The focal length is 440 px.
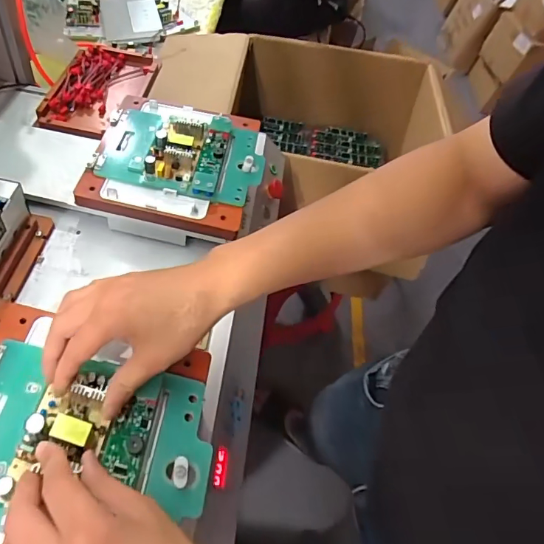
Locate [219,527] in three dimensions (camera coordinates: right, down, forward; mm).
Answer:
(-52, 219, 425)

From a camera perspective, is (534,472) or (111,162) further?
(111,162)

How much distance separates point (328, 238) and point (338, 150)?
0.795 metres

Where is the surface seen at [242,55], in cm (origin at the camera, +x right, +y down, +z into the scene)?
(-6.7, -50.0, 94.3)

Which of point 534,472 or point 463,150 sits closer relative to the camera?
point 534,472

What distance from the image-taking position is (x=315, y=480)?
131.3 centimetres

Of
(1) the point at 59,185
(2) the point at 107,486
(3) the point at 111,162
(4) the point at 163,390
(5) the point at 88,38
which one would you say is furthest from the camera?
(5) the point at 88,38

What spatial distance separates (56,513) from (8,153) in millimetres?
459

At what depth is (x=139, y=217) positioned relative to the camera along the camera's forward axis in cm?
49.2

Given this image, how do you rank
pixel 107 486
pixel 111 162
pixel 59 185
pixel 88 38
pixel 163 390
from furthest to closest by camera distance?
1. pixel 88 38
2. pixel 59 185
3. pixel 111 162
4. pixel 163 390
5. pixel 107 486

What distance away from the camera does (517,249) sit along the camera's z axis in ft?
1.122

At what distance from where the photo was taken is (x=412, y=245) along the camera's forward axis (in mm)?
399

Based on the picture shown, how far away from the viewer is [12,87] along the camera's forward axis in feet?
2.039

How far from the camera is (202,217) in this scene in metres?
0.494

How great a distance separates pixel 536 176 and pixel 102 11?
105.7 cm

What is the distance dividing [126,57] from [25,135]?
0.812 feet

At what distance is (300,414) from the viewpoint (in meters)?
1.344

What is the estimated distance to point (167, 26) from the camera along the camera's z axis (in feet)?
3.153

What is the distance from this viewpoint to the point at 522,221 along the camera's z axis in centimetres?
33.4

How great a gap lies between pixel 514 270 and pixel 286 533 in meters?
1.104

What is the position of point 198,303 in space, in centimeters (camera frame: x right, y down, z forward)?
(-5.9, 2.2, 33.7)

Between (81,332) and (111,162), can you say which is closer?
(81,332)

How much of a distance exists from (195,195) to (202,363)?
0.197 metres
